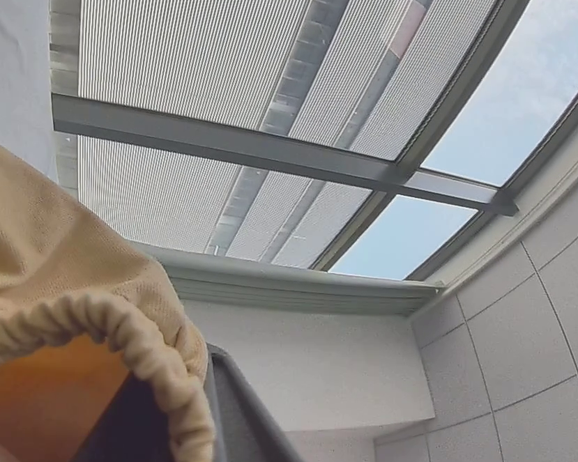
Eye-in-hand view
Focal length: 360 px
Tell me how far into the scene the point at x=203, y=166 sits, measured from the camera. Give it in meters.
It's roughly 1.545 meters from the lens.
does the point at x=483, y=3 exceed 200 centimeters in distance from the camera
no
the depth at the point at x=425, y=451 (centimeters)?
About 242.2 centimeters from the camera.
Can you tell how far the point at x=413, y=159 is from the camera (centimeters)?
Maybe 180.0 centimeters.
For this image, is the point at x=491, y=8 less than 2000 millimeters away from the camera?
yes
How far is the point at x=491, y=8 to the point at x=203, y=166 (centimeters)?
Just about 139.4 centimeters.
